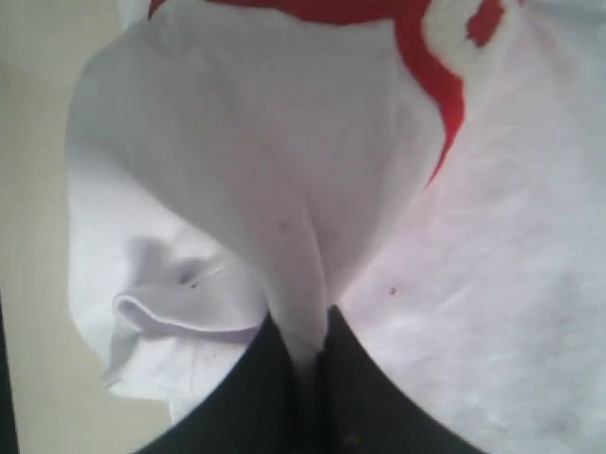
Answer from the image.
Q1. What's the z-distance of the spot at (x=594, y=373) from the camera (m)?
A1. 0.151 metres.

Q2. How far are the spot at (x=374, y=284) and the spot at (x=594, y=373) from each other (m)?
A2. 0.075 metres.

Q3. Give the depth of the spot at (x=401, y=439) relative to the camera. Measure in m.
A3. 0.064 metres.

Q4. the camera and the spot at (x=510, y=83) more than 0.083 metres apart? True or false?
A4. True.

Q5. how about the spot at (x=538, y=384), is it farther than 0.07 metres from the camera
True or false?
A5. True.

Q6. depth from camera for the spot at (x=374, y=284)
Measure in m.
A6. 0.179 metres.

